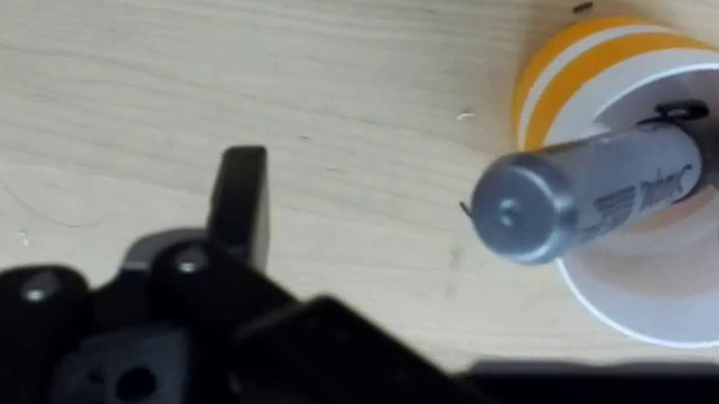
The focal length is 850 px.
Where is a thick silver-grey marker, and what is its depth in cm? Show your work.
Location: (620, 181)
Edge pixels: (588, 139), (610, 234)
Size in pixels = √((610 - 588)² + (234 - 139)²) = 98 px
Actual size ≈ 1.9 cm
Distance = focal length · actual size / size in pixels = 850 · 1.9 / 98 = 16.5 cm
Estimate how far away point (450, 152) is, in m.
0.289
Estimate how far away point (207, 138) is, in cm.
29.0
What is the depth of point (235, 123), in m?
0.289
